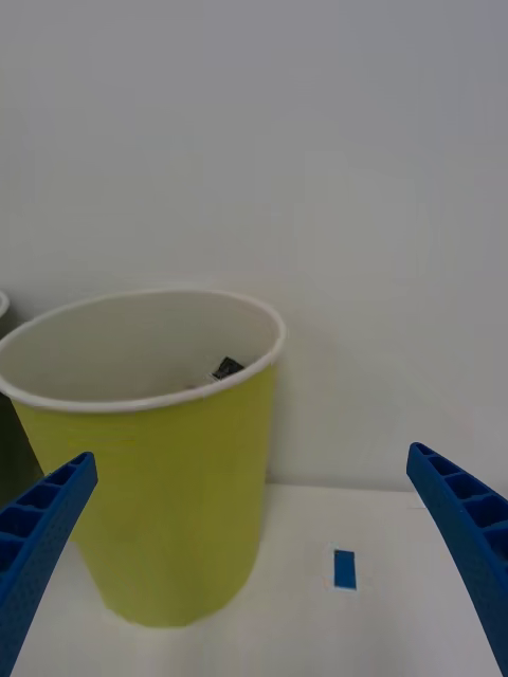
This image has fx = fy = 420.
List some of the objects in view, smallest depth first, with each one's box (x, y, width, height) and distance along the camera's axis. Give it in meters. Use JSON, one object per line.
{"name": "blue rectangular piece", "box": [334, 550, 23, 39], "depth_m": 0.382}
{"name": "small black object", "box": [212, 356, 32, 24], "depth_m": 0.392}
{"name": "yellow-green trash bin", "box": [0, 290, 285, 336], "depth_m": 0.423}

